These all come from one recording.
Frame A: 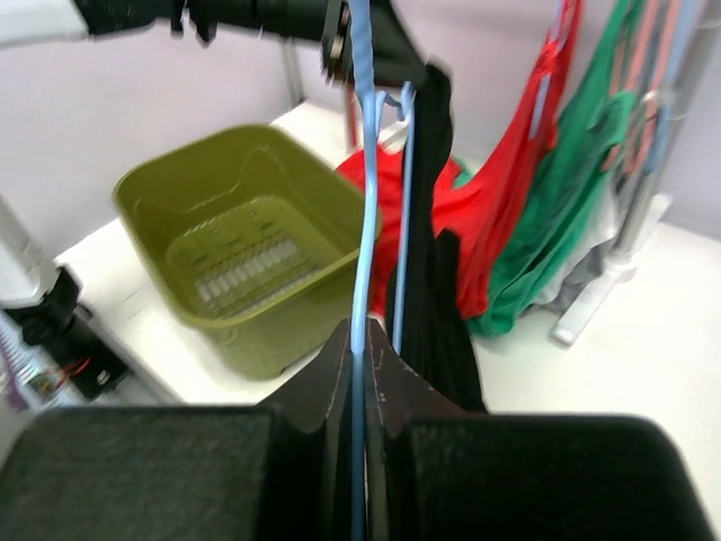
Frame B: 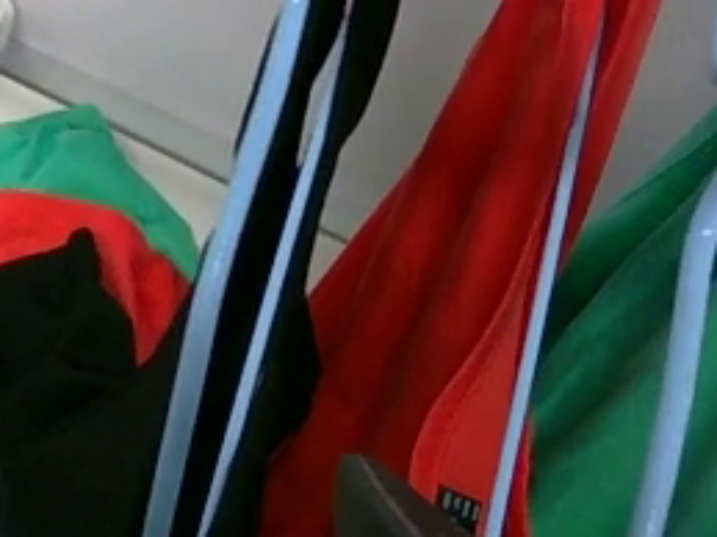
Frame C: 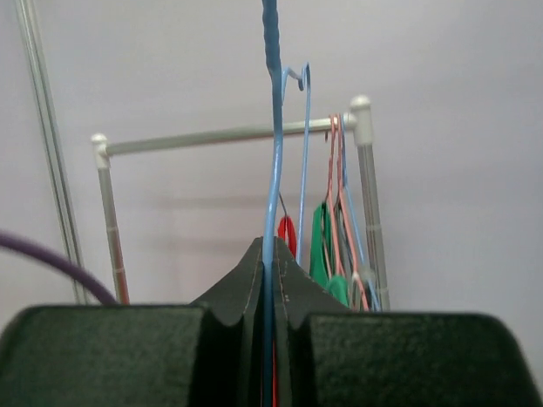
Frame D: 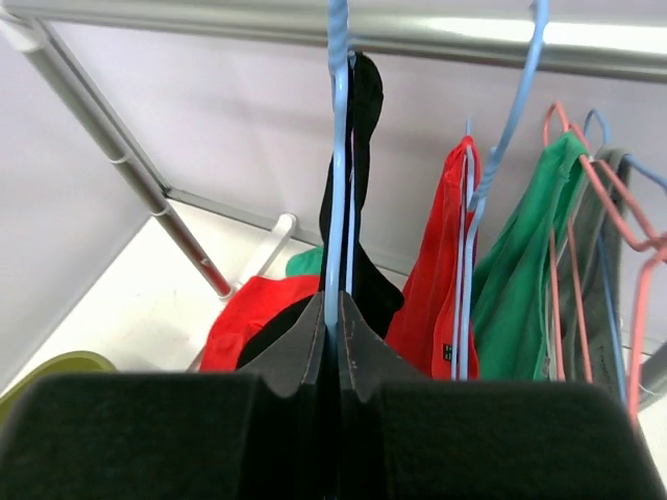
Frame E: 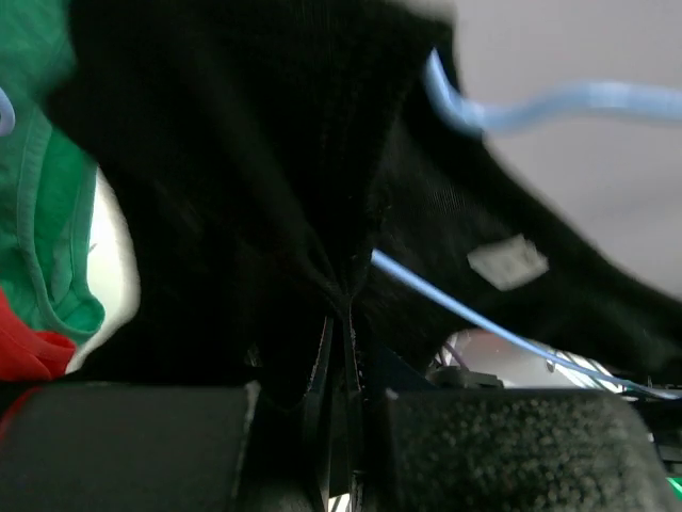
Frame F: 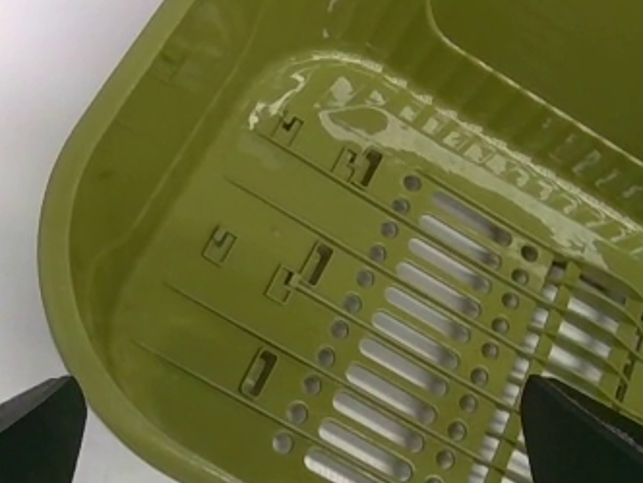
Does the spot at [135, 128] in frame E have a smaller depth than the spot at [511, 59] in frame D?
yes

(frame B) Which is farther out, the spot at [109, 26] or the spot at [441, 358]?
spot at [109, 26]

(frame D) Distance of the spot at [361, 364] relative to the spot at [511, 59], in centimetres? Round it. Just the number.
13

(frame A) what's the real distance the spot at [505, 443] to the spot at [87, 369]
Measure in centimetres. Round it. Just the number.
71

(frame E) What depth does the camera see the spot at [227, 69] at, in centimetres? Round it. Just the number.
11

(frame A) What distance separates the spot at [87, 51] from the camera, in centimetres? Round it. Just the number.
75

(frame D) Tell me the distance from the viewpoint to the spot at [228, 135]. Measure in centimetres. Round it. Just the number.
64

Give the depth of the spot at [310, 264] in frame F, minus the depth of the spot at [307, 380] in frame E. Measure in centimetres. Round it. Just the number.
31

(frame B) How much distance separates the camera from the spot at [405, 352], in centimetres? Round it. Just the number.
36

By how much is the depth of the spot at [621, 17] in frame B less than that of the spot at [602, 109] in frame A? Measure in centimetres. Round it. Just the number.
12

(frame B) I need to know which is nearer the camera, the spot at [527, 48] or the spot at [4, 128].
spot at [527, 48]

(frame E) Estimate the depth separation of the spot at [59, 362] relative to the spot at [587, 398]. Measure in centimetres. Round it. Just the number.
27

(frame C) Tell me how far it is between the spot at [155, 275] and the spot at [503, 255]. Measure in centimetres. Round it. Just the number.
78

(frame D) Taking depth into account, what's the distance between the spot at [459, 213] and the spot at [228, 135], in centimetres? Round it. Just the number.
42

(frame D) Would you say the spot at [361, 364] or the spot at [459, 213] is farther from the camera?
spot at [459, 213]

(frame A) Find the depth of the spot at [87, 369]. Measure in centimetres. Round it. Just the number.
61

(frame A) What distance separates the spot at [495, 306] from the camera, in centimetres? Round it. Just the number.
57

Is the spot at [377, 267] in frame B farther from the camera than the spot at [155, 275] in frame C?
no

